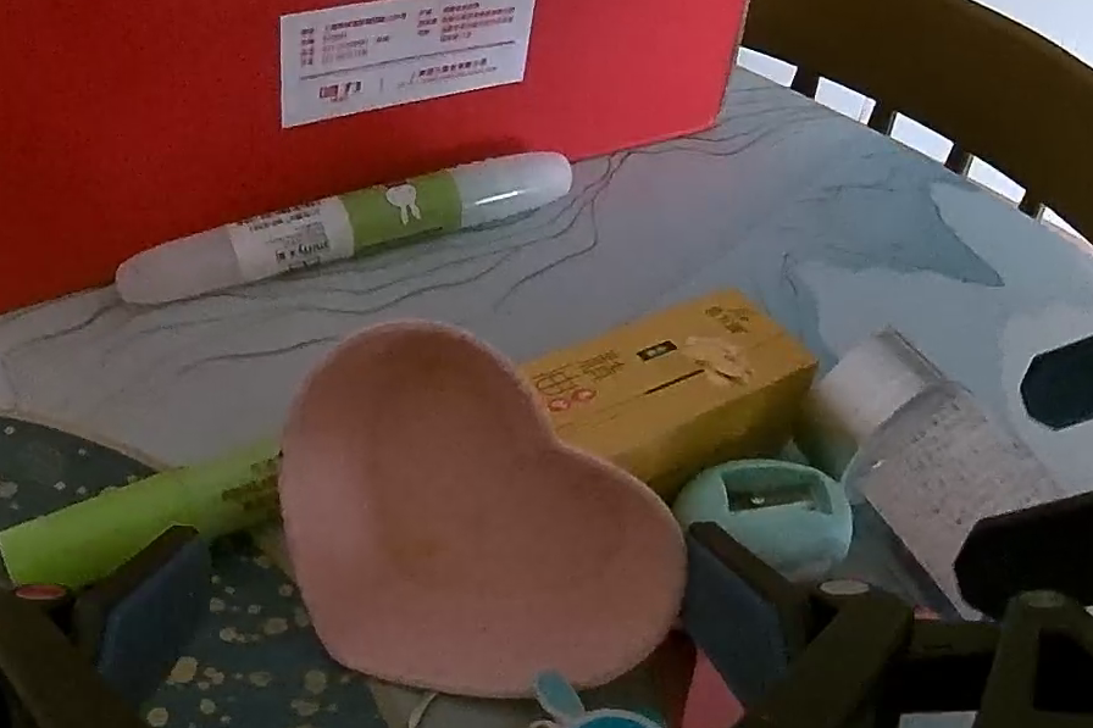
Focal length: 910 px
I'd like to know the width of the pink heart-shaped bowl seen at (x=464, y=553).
7.1 centimetres
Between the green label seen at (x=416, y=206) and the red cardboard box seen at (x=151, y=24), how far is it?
9.0 centimetres
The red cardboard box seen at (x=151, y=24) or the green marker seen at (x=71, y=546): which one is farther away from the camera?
The red cardboard box
